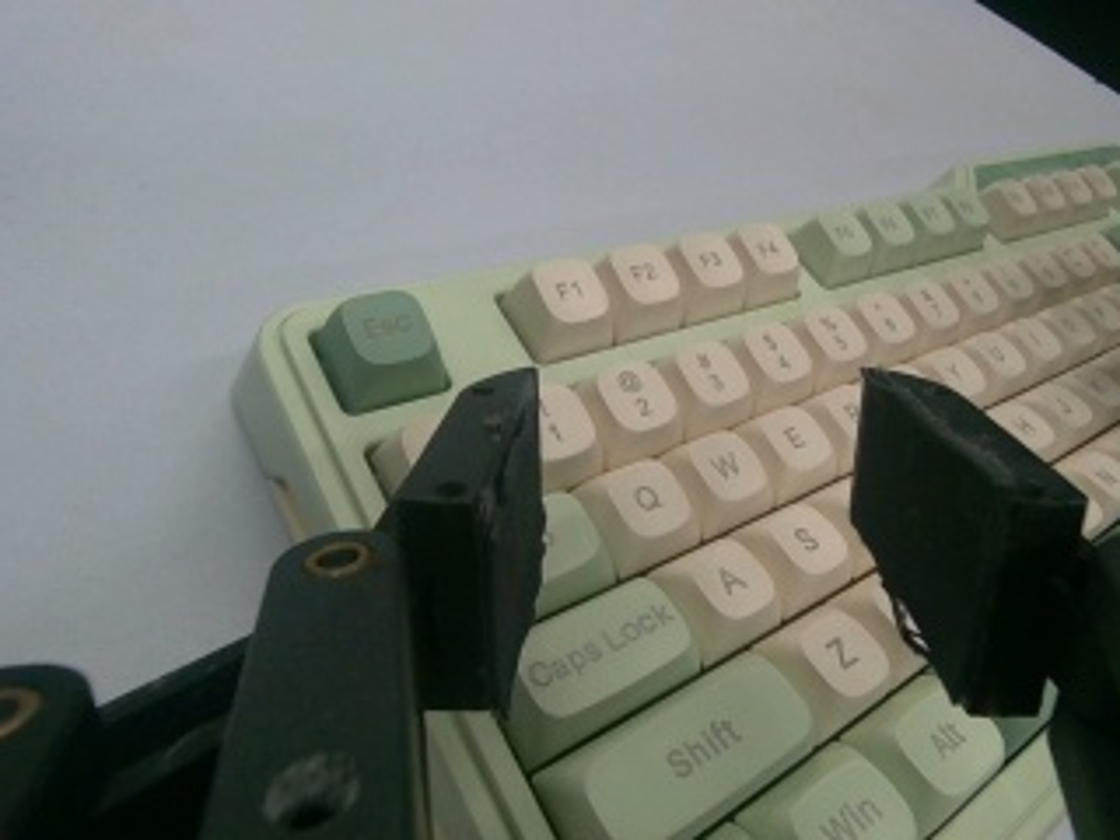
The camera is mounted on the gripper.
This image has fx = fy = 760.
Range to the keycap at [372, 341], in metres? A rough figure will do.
Approx. 0.13m
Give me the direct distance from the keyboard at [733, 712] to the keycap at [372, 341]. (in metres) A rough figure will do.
Approx. 0.08m
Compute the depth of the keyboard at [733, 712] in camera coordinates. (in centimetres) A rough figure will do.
Approx. 11cm
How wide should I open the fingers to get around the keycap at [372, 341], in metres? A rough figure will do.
Approx. 0.02m
